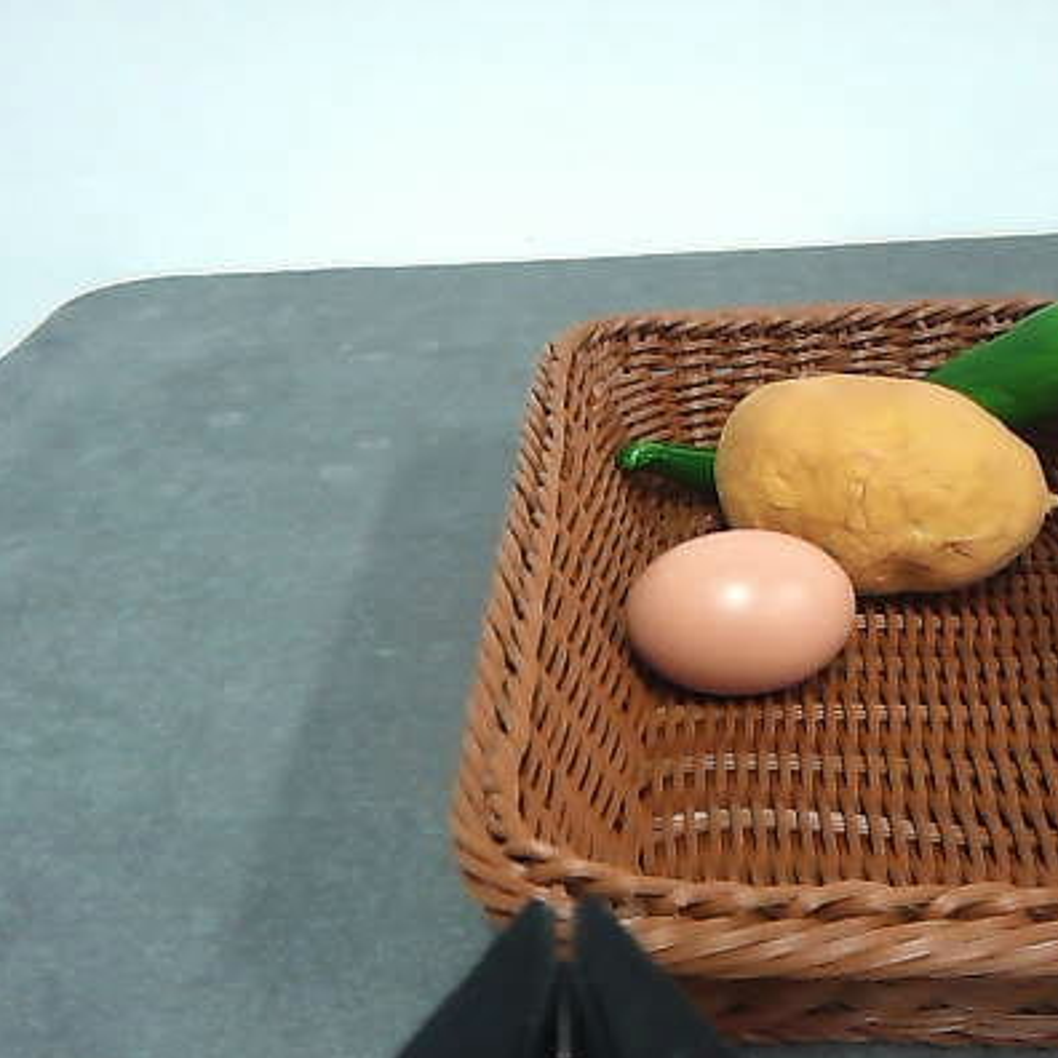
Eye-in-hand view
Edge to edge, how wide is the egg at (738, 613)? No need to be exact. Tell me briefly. That'd be about 6 centimeters.
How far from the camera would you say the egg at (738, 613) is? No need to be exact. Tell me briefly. 30 centimeters, roughly.
